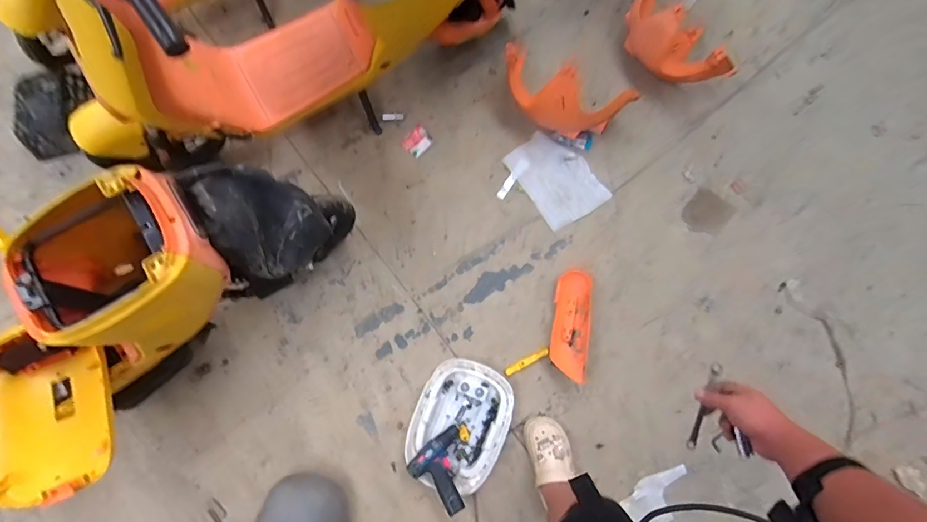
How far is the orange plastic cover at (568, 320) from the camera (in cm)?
135.3
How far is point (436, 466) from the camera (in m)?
1.204
